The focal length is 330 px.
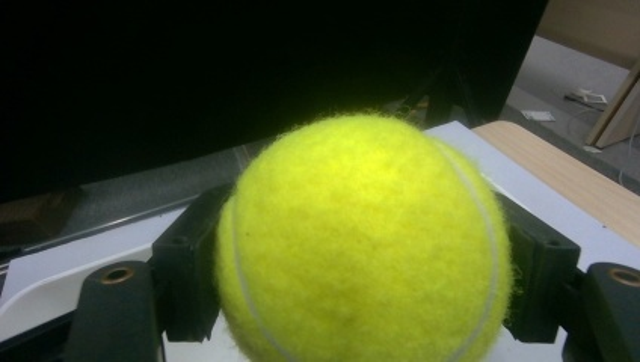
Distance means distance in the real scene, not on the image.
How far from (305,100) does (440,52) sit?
1.798 ft

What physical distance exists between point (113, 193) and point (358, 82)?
1016mm

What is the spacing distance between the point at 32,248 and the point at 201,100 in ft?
2.423

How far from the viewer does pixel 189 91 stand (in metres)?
0.965

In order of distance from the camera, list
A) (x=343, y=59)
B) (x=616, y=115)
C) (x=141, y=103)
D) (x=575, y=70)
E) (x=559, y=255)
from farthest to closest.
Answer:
(x=575, y=70), (x=616, y=115), (x=343, y=59), (x=141, y=103), (x=559, y=255)

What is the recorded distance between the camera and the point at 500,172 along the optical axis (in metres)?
0.362

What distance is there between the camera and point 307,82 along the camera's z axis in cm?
111.1

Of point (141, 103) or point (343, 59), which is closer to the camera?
point (141, 103)

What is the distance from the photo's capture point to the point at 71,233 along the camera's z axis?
112.2 cm

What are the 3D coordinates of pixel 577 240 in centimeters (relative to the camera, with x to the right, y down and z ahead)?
(23.3, 5.4, 29.3)

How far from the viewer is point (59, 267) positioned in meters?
0.274

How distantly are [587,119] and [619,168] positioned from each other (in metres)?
0.366

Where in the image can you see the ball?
(363, 243)

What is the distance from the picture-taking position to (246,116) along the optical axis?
1110 mm

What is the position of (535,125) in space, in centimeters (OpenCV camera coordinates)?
(106.6, -27.1, 161.2)

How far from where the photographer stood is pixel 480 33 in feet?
3.973

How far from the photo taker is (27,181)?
97.9 cm
